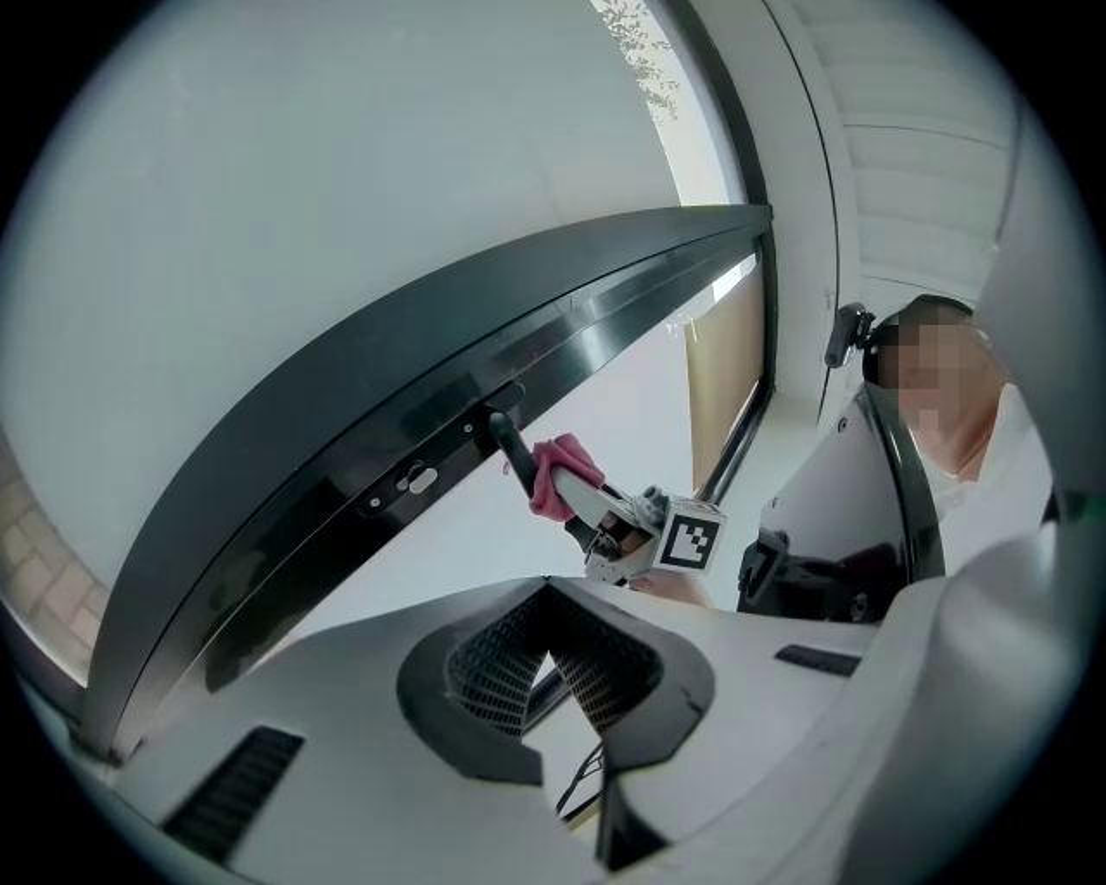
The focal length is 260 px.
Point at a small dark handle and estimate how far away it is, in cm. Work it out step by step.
Location: (505, 434)
Endpoints: (493, 413), (535, 483)
Span in the image = √((535 − 493)² + (483 − 413)²) = 82 px
Real span ≈ 8.5 cm
Distance from the camera = focal length × real span ÷ span in the image = 260 × 8.5 ÷ 82 = 27.0 cm
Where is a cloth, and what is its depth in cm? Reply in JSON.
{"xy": [550, 509], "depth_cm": 26.9}
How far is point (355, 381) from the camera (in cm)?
15.8
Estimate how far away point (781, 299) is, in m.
0.893
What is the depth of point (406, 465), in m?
0.218
